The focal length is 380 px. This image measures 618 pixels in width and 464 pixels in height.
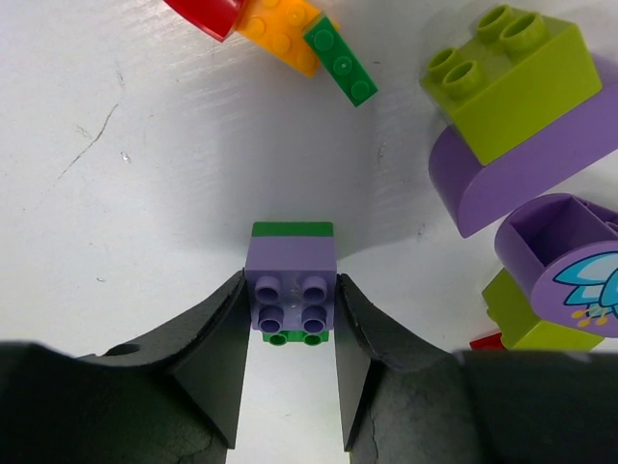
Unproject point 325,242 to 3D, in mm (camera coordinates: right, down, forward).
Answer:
(7, 3, 142)

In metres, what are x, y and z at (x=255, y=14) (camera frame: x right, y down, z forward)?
(-0.014, -0.057, 0.098)

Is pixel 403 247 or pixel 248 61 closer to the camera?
pixel 248 61

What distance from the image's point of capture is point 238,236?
15.4cm

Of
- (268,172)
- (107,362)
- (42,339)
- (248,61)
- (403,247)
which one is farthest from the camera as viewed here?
(42,339)

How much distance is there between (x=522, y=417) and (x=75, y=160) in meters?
0.150

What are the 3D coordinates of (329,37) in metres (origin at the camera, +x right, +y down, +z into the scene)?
(0.005, -0.049, 0.093)

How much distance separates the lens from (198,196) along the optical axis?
5.63 inches

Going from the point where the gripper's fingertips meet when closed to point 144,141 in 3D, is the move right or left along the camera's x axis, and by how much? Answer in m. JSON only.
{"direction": "left", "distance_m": 0.050}

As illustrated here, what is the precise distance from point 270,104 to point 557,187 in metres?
0.111

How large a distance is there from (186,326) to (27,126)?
0.312 feet

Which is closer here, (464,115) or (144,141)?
(464,115)

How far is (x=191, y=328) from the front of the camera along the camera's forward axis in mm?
89

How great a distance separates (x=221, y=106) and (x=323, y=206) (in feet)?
0.169

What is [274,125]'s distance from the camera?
127mm

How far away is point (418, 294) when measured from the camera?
175 millimetres

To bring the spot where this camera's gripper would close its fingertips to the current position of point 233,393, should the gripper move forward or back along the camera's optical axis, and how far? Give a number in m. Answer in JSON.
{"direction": "back", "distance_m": 0.038}

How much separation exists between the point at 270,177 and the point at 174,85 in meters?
0.044

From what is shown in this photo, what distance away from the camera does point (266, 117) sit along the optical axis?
0.410 feet

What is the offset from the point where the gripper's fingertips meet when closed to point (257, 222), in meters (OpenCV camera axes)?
(-0.014, -0.022, 0.001)

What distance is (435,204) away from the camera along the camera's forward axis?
0.478 ft

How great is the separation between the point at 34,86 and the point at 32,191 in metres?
0.042

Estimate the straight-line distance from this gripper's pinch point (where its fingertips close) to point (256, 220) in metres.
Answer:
0.027

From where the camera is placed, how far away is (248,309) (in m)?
0.134

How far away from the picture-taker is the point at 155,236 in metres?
0.154

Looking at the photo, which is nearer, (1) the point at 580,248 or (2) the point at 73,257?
(1) the point at 580,248

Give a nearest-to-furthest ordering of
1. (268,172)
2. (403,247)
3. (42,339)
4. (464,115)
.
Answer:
(464,115) < (268,172) < (403,247) < (42,339)
